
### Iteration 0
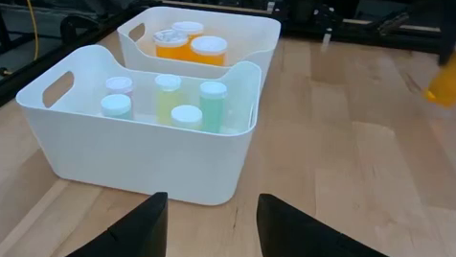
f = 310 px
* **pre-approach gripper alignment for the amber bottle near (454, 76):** Right by 30.0 centimetres, then up by 2.0 centimetres

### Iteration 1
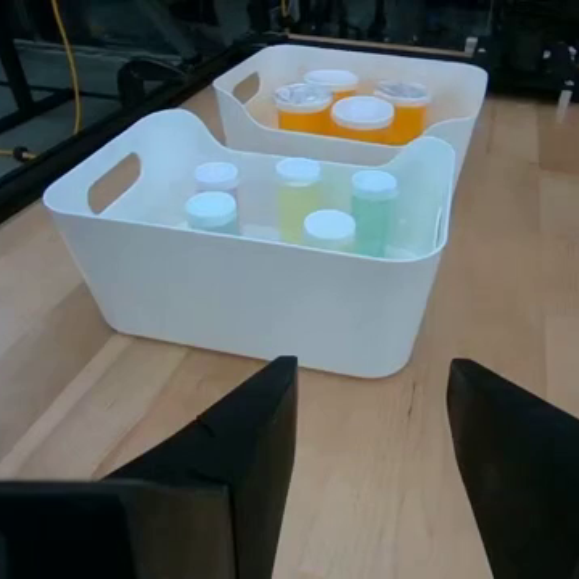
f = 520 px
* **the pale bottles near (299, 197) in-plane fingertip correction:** Left by 2.8 centimetres, then up by 0.3 centimetres
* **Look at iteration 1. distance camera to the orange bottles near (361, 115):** 37.6 centimetres
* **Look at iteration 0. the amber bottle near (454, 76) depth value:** 35.6 centimetres
